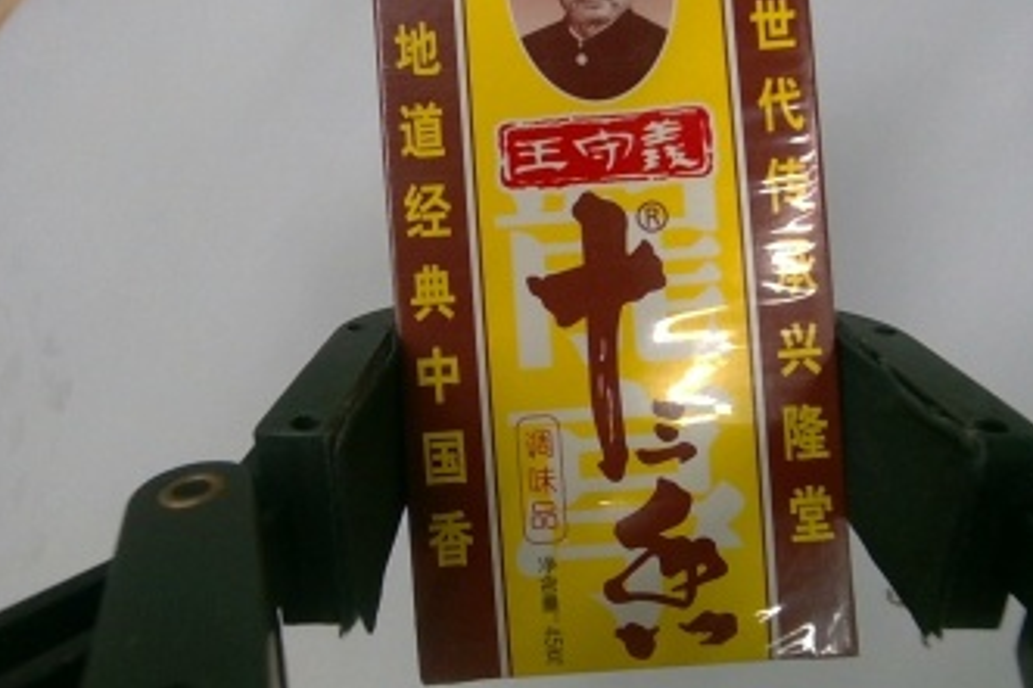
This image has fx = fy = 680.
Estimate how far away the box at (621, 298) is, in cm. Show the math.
Physical size: about 5.2 cm
Edge pixels: (398, 314), (829, 285)
Size in the image = sqrt((829 - 398)^2 + (314 - 285)^2) = 432 px
Distance from the camera = focal length * physical size / size in the image = 680 * 5.2 / 432 = 8.2 cm
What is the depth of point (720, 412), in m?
0.081
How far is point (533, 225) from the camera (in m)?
0.080
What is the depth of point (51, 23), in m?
0.313
